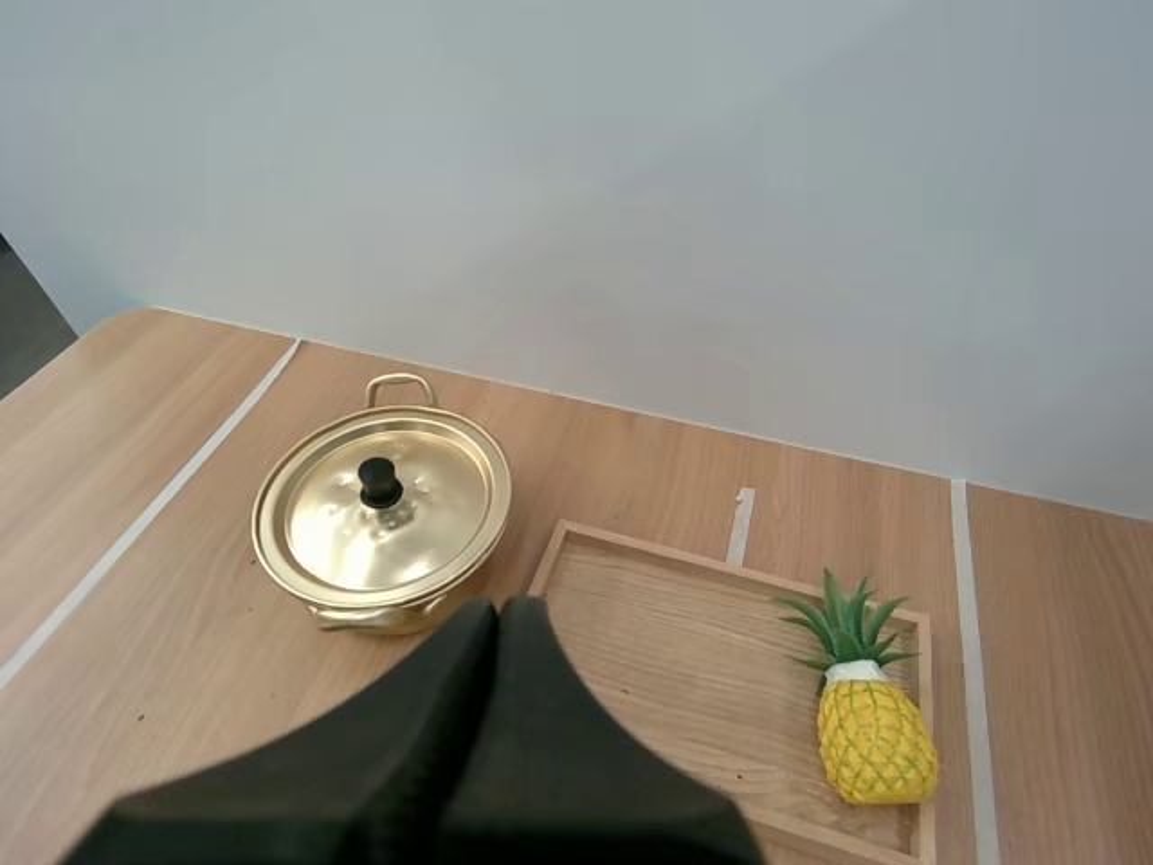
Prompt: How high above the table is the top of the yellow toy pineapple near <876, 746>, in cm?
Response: 6.6 cm

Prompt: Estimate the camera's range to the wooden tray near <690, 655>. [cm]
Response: 45.8 cm

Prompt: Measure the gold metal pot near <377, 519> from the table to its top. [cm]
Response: 9.8 cm

